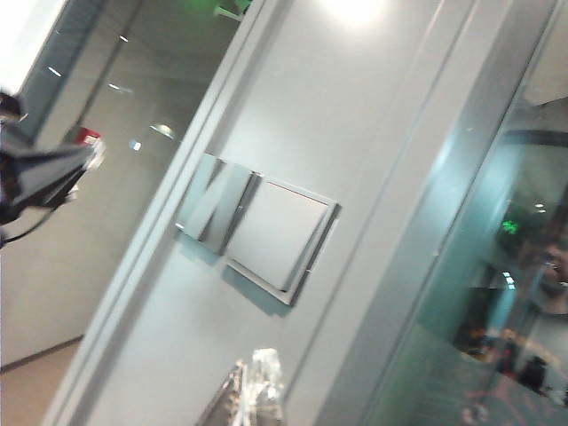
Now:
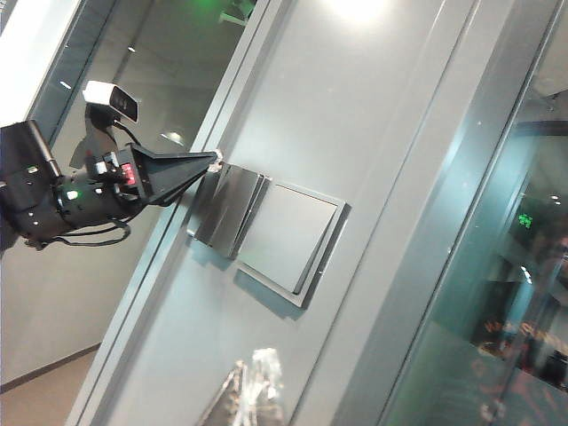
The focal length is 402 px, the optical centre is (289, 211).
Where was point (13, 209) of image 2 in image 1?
moved
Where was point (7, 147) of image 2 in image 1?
moved
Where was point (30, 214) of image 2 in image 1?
moved
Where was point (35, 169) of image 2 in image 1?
moved
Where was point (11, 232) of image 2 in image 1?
moved
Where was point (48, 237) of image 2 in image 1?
moved
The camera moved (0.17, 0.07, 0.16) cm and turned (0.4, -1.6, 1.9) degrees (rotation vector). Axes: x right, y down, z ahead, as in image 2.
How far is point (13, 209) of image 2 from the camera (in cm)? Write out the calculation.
In image 1: it moved, so can't triangulate
Depth by eye ≈ 38.8 cm
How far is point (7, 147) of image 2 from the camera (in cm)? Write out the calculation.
In image 1: it moved, so can't triangulate
Depth by eye ≈ 37.8 cm
